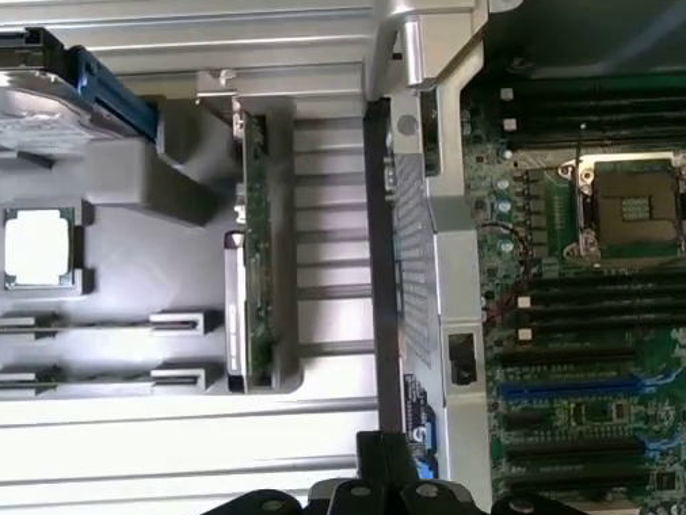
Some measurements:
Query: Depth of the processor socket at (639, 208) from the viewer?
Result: 360 millimeters.
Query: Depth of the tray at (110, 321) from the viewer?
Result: 368 millimeters.
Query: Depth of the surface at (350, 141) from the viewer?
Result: 382 millimeters.
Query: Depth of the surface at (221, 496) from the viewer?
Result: 373 millimeters.
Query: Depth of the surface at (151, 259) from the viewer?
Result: 369 millimeters.
